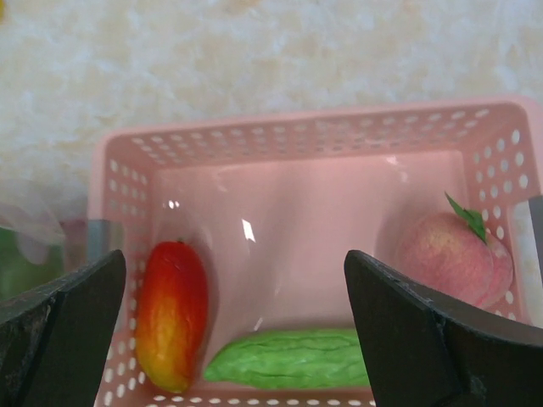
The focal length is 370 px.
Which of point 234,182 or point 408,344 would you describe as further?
point 234,182

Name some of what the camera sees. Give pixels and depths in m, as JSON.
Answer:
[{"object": "pink basket", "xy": [310, 140], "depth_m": 0.281}]

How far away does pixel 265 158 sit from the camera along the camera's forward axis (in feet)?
1.035

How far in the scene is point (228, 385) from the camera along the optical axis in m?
0.289

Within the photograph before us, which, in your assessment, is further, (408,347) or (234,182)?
(234,182)

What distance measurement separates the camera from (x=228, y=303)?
307 millimetres

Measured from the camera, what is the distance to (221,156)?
0.304 metres

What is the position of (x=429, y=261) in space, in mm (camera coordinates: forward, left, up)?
(240, -100, -37)

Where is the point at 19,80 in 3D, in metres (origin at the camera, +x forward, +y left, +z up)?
(0.361, 0.262, 0.128)

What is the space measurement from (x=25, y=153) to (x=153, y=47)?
0.166 meters

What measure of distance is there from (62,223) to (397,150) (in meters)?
0.306

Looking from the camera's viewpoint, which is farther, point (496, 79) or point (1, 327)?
point (496, 79)

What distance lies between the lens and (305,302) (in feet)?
0.993

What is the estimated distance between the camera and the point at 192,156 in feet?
0.979

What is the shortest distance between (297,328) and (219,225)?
107 millimetres

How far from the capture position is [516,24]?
1.093 feet

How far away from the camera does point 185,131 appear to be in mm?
254

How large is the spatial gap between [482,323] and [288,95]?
0.288 meters
